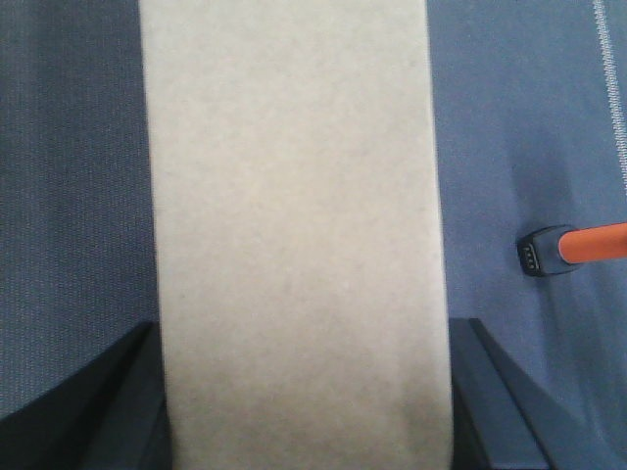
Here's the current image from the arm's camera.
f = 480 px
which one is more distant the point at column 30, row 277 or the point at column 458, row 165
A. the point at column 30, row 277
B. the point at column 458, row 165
B. the point at column 458, row 165

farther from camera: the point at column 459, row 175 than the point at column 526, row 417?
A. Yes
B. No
A. Yes

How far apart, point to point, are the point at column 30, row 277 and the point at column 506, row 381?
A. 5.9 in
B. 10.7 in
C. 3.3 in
B. 10.7 in

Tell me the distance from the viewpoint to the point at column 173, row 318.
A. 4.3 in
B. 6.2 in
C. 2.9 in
C. 2.9 in

